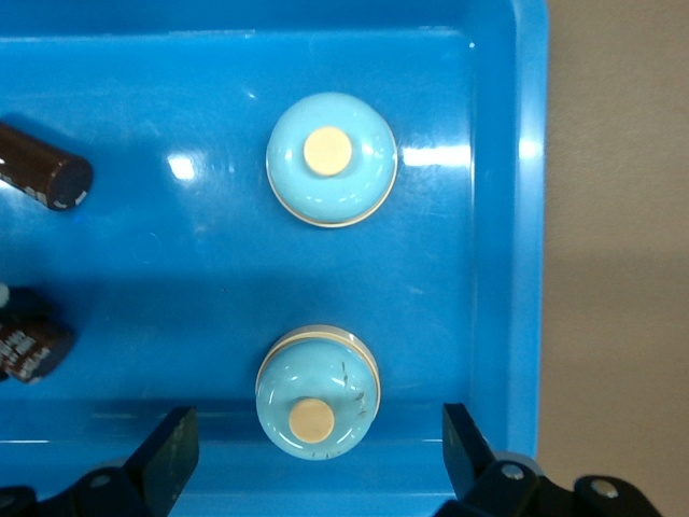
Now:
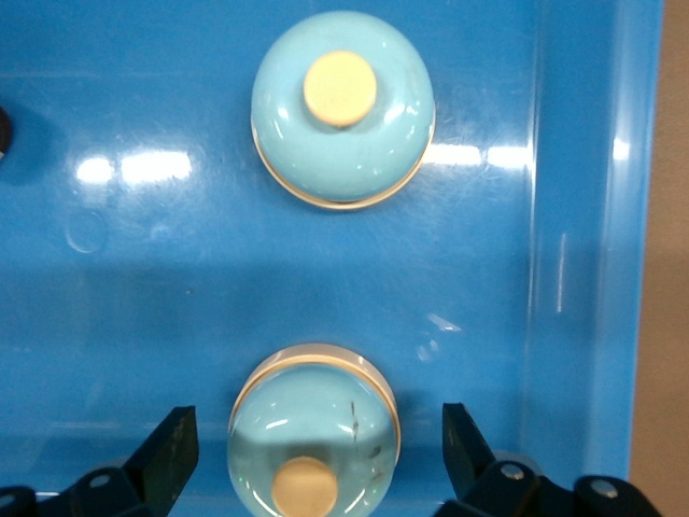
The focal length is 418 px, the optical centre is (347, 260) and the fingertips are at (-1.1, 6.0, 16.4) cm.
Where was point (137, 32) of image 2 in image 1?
[179, 102]
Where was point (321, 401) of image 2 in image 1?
[321, 363]
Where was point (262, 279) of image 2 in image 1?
[276, 279]
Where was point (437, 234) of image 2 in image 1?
[404, 242]
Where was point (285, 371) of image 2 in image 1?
[295, 344]
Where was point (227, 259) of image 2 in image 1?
[250, 264]
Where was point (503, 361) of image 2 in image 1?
[454, 334]
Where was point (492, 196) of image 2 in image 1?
[443, 213]
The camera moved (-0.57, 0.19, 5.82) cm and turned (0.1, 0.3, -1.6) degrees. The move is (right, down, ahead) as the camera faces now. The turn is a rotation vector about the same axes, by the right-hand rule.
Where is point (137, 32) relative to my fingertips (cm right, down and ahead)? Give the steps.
Same point in image 1: (179, 102)
Lens distortion: small
Corrected for the turn = (179, 102) rotated by (-0.1, -0.3, 1.6) degrees = (181, 98)
Disparity in y = 98 − 32 = 66 px
Pixels from centre = 98 − 260 = -162 px
Depth = (focal length × move down − pixels from centre × move ahead) ÷ disparity = (418 × 0.19 − (-162) × 5.82) ÷ 66 = (79.42 − (-942.84)) ÷ 66 = 1022.26 ÷ 66 = 15.5 cm
Right of the camera = (x − centre x) × depth ÷ focal length = (137 − 347) × 15.5 ÷ 418 = -7.8 cm
Down from the camera = (y − centre y) × depth ÷ focal length = (32 − 260) × 15.5 ÷ 418 = -8.5 cm
Offset = (right, down, depth) − fingertips = (-7.8, -8.5, 15.5) − (-1.1, 6.0, 16.4) = (-6.7, -14.5, -0.9) cm
If I closed now, would that point be between the fingertips? no
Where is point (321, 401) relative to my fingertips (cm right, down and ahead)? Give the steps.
Same point in image 1: (321, 363)
Lens distortion: small
Corrected for the turn = (321, 363) rotated by (-0.1, -0.3, 1.6) degrees = (316, 363)
Disparity in y = 363 − 401 = -38 px
Pixels from centre = 363 − 260 = 103 px
Depth = (focal length × move down − pixels from centre × move ahead) ÷ disparity = (418 × 0.19 − 103 × 5.82) ÷ (-38) = (79.42 − 599.46) ÷ (-38) = -520.04 ÷ (-38) = 13.7 cm
Right of the camera = (x − centre x) × depth ÷ focal length = (321 − 347) × 13.7 ÷ 418 = -0.9 cm
Down from the camera = (y − centre y) × depth ÷ focal length = (401 − 260) × 13.7 ÷ 418 = 4.6 cm
Offset = (right, down, depth) − fingertips = (-0.9, 4.6, 13.7) − (-1.1, 6.0, 16.4) = (0.2, -1.4, -2.7) cm
If I closed now, would that point be between the fingertips? maybe
